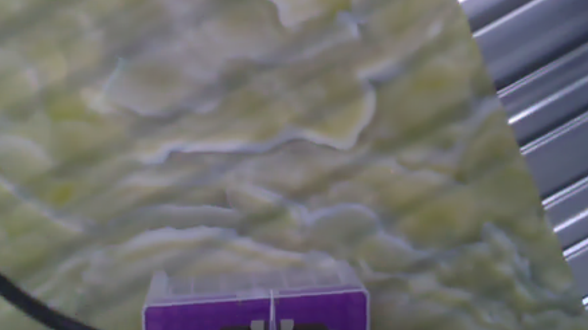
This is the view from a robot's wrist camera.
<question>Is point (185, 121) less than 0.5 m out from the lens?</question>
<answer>yes</answer>
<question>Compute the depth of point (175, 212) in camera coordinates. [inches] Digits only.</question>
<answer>13.8</answer>
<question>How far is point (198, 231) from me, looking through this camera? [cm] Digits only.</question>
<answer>35.5</answer>
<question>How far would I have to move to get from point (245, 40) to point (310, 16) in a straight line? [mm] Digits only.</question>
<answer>39</answer>
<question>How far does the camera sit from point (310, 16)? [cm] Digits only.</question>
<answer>33.5</answer>
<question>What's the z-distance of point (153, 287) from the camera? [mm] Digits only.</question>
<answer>344</answer>
